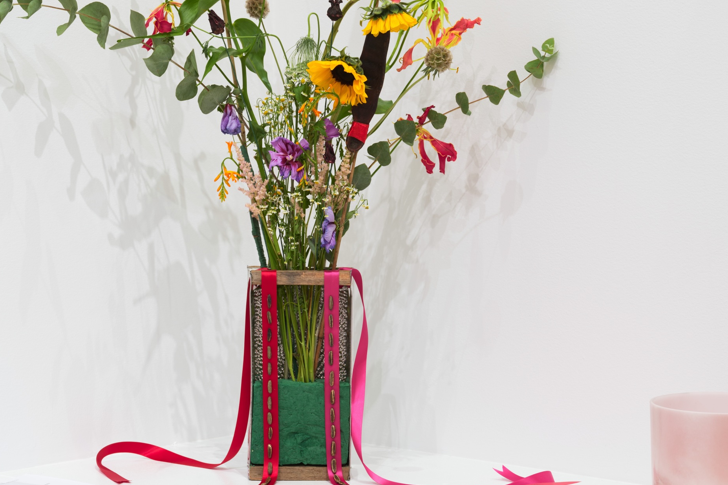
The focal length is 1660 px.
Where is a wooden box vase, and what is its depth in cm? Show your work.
Pixel: (300, 392)
Endpoints: (298, 477), (305, 272)
Size in the image = sqrt((305 - 298)^2 + (477 - 272)^2) = 205 px
True size ≈ 26.2 cm
Distance from the camera = focal length * true size / size in the image = 1660 * 26.2 / 205 = 212.2 cm
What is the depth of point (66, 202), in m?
2.277
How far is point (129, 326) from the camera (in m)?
2.338
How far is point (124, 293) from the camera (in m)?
2.337
